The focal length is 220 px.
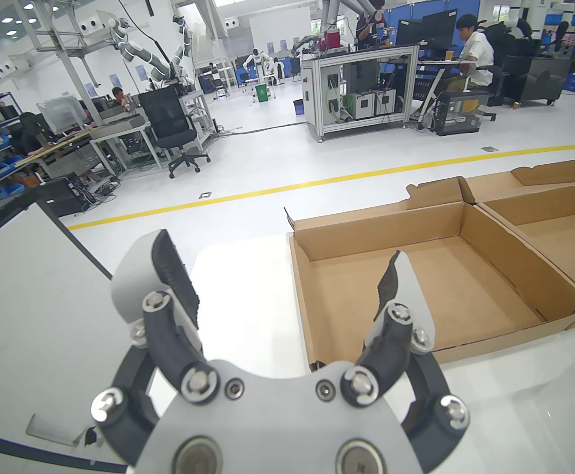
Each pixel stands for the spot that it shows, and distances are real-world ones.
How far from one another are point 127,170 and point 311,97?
307.2cm

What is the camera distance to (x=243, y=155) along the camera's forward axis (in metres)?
2.984

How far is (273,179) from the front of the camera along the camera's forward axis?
2.300 metres

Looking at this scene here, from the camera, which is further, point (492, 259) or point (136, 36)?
point (136, 36)

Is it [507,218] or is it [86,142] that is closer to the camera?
[507,218]

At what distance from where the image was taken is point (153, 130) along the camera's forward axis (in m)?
2.743

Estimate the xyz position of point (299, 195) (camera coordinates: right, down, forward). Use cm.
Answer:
(18.0, -40.9, 196.9)

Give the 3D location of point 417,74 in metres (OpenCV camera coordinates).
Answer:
(1.824, -2.207, 2.688)

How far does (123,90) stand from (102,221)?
3.294 m

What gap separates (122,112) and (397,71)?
4.174 m

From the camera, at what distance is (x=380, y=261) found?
14.98 inches

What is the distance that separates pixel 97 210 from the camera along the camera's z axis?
2.545m

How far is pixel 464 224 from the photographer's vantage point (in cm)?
37.1

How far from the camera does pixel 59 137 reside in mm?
2909

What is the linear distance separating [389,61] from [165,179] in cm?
337.7

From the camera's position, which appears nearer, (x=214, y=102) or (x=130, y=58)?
(x=130, y=58)

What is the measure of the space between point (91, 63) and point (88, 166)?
2.163 metres

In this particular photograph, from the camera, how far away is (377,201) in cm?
171.4

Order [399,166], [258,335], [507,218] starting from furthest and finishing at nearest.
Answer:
[399,166], [507,218], [258,335]

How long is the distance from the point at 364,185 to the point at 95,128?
3.942 metres

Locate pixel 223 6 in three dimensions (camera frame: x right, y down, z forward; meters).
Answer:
(-1.393, -5.715, 4.840)

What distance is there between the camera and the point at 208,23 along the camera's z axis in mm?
4805

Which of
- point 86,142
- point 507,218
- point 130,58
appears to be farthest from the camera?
point 86,142
